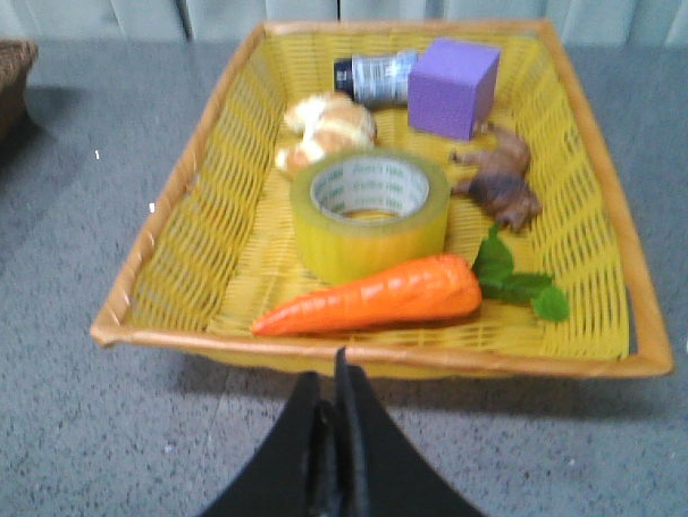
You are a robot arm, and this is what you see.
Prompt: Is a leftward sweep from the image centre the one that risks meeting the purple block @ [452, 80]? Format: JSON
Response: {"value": "no"}

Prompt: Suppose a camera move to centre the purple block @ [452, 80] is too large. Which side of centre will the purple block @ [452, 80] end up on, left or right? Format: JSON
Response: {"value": "left"}

